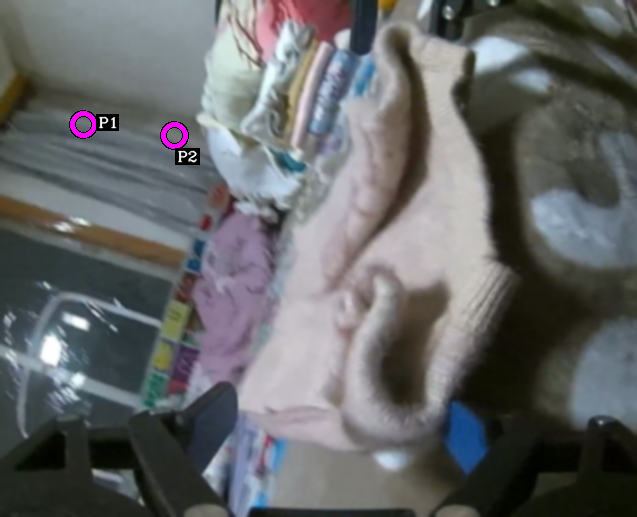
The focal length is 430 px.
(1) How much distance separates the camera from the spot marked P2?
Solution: 214 centimeters.
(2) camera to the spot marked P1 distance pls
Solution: 199 centimeters.
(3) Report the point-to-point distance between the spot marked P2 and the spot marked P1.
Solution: 53 centimeters.
